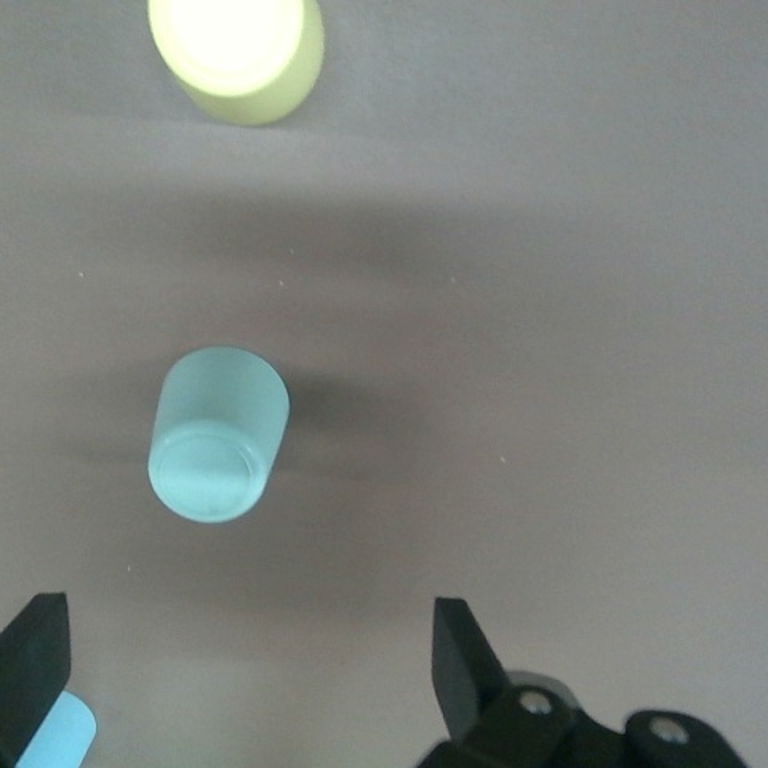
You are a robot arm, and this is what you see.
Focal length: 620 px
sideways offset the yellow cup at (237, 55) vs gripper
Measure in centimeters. left: 1.1
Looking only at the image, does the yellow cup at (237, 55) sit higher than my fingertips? yes
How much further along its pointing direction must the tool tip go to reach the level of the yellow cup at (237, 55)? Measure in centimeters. 8.3
